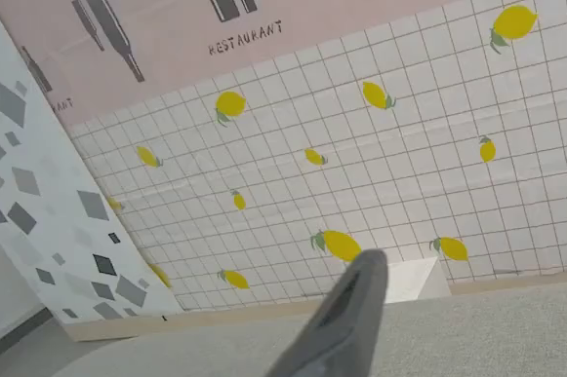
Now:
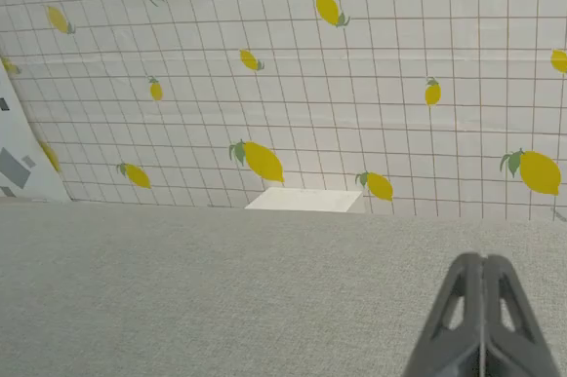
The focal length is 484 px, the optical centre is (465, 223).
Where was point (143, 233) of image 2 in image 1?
[240, 357]
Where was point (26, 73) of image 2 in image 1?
[129, 207]
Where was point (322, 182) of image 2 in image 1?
[399, 255]
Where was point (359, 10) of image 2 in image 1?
[403, 89]
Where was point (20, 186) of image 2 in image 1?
[139, 305]
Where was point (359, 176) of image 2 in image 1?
[432, 243]
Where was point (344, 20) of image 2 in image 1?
[391, 102]
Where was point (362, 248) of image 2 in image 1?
[442, 345]
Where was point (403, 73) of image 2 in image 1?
[455, 137]
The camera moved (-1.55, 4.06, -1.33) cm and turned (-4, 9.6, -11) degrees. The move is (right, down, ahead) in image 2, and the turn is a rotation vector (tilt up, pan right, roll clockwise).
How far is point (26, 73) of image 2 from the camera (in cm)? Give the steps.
Same point in image 1: (129, 207)
Lens distortion: too large to triangulate
Estimated depth ~ 103.2 cm
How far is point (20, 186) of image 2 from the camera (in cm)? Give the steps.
Same point in image 1: (139, 305)
Lens distortion: too large to triangulate
Estimated depth ~ 121.5 cm
